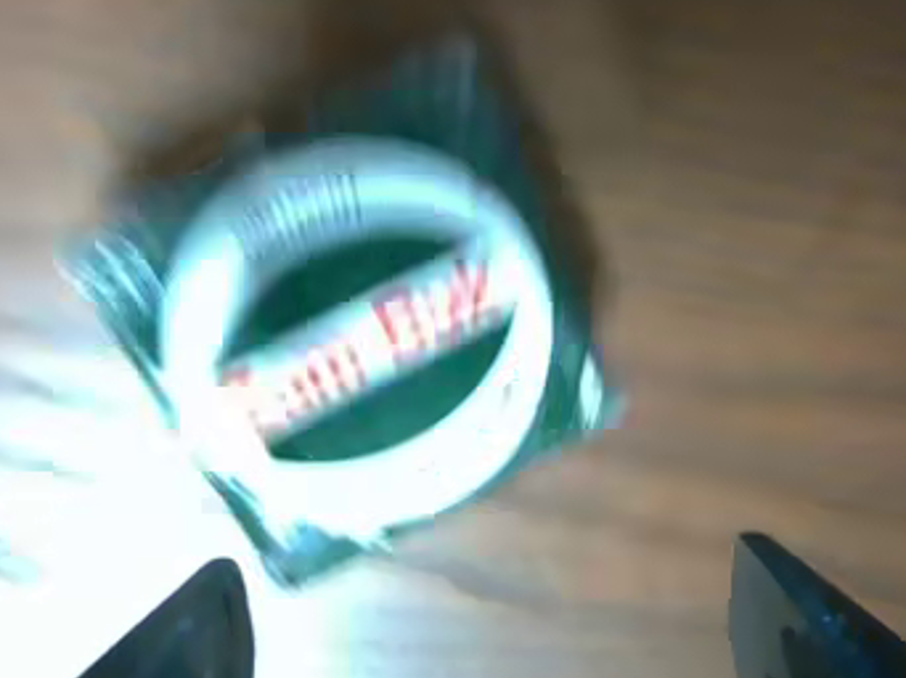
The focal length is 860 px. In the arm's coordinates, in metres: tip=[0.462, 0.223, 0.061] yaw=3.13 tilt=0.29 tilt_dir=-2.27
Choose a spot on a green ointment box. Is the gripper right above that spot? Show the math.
Green ointment box: at (332, 282)
Spot straight below the gripper: (430, 506)
Offset right in the picture ~ -0.013 m
Offset up in the picture ~ 0.033 m
Picture right, in the arm's axes = (cos(yaw), sin(yaw)) = (cos(3.13), sin(3.13)) = (-1.000, 0.012)
Picture up, in the arm's axes = (-sin(yaw), cos(yaw)) = (-0.012, -1.000)
Move = offset right * picture right + offset up * picture up = -0.013 * (-1.000, 0.012) + 0.033 * (-0.012, -1.000) = (0.013, -0.033) m
Goal = tip + move = (0.462, 0.223) + (0.013, -0.033) = (0.475, 0.190) m
Distance to move = sqrt(0.013**2 + (-0.033)**2) = 0.035 m
Lined up (within 0.02 m)? 0.035 >= 0.02, so no
